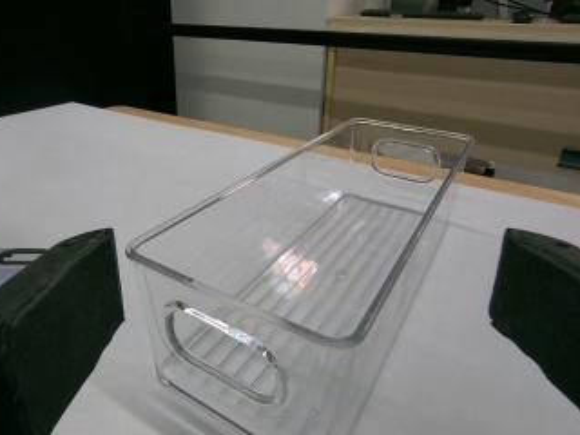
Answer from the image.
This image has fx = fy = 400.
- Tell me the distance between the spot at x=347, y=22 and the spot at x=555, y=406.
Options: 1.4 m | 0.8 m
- 1.4 m
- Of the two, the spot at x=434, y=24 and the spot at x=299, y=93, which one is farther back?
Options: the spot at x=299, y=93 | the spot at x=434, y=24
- the spot at x=299, y=93
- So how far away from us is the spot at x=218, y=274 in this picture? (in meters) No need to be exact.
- 0.2 m.
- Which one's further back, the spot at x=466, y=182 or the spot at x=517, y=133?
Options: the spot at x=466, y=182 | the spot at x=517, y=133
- the spot at x=517, y=133
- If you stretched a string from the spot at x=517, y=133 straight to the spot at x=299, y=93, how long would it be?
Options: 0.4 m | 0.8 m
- 0.8 m
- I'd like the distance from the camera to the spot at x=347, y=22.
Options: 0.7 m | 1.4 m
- 1.4 m
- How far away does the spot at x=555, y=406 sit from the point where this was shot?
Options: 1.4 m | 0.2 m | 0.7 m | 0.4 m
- 0.2 m
